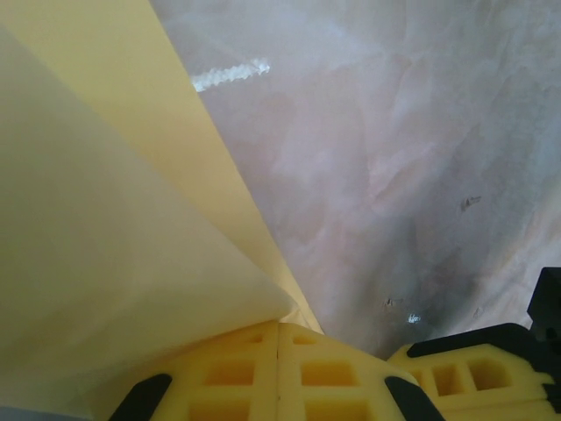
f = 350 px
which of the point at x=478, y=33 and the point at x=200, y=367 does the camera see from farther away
The point at x=478, y=33
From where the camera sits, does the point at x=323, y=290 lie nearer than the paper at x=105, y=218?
No
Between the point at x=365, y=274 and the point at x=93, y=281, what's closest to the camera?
The point at x=93, y=281
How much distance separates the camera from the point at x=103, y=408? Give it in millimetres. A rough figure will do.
70 millimetres
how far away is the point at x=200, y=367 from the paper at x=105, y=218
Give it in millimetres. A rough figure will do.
34 millimetres
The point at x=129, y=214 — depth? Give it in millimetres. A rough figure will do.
61 millimetres
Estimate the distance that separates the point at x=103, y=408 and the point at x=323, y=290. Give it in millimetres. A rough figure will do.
60 millimetres
